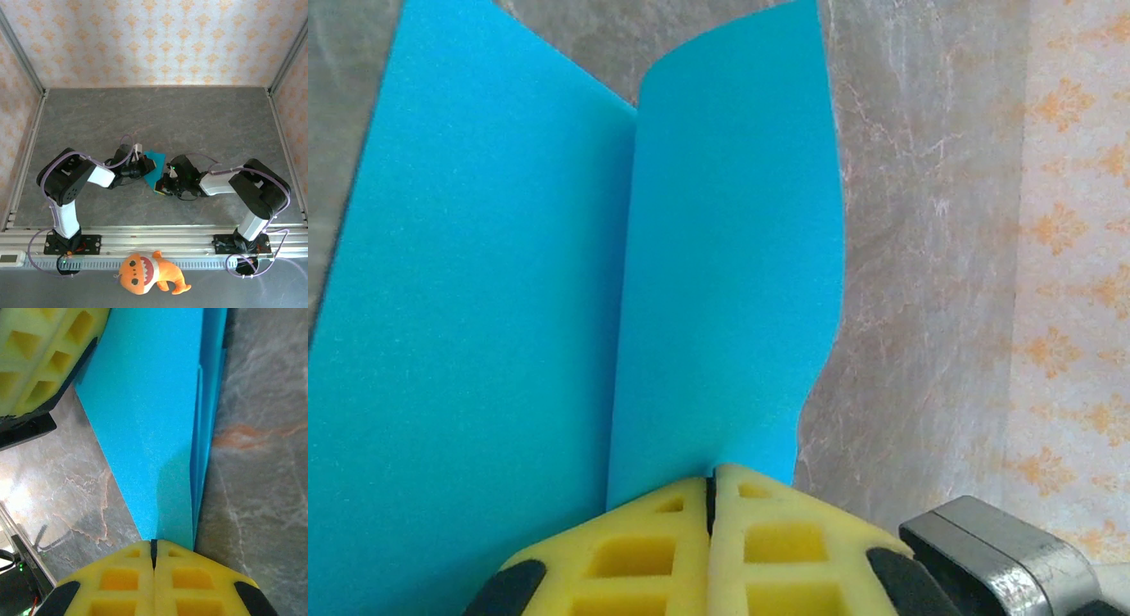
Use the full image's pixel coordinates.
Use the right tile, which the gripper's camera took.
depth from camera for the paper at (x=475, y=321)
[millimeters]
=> 62 mm
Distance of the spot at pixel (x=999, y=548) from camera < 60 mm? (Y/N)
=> N
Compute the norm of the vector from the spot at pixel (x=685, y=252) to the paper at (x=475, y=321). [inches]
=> 1 in
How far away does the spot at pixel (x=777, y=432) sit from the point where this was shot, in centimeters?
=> 10 cm
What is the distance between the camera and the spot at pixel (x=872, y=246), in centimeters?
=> 18 cm
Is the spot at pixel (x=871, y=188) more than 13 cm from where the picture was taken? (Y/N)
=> Y
